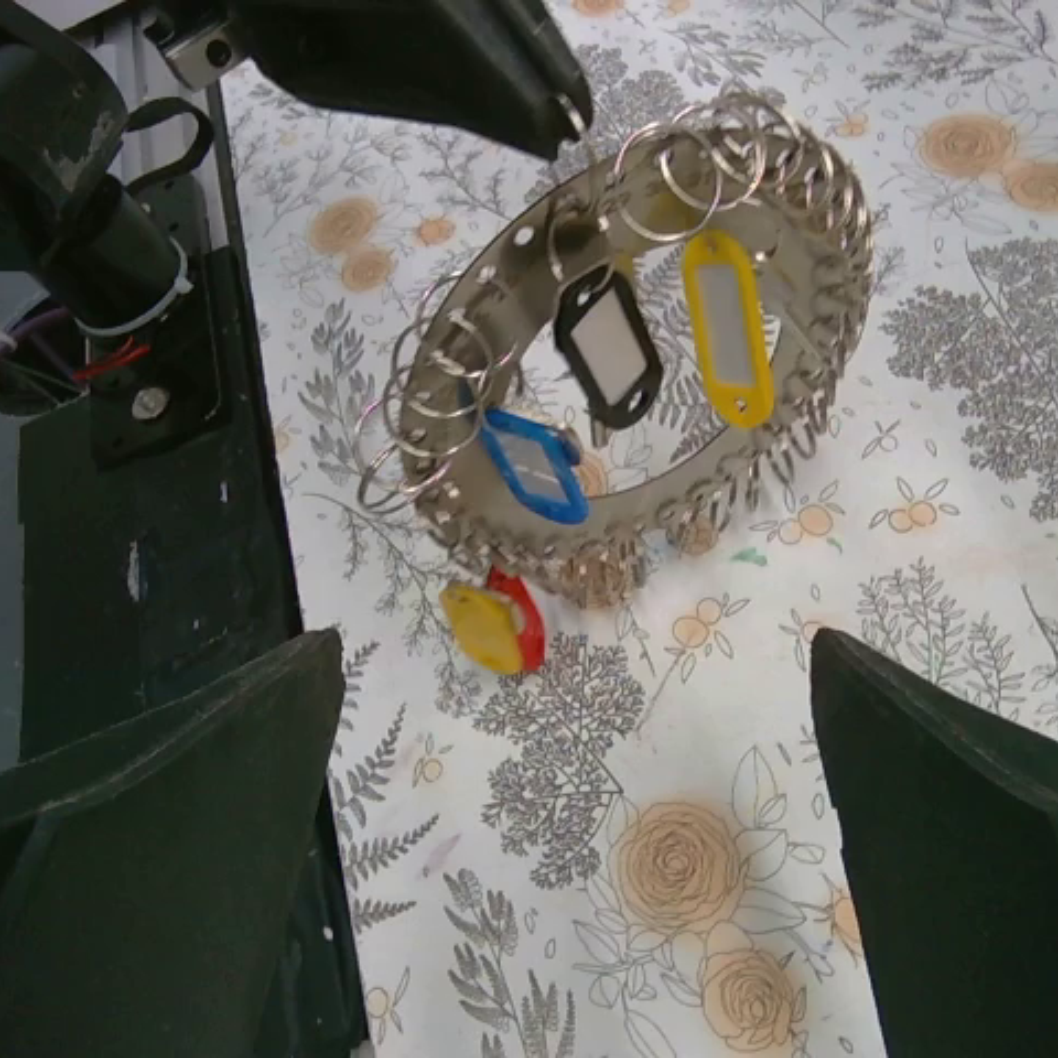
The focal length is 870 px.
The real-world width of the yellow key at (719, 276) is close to 15 millimetres.
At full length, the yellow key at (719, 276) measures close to 47 millimetres.
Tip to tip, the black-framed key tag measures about 36 millimetres.
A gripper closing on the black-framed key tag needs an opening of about 20 millimetres.
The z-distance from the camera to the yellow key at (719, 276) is 195 millimetres.
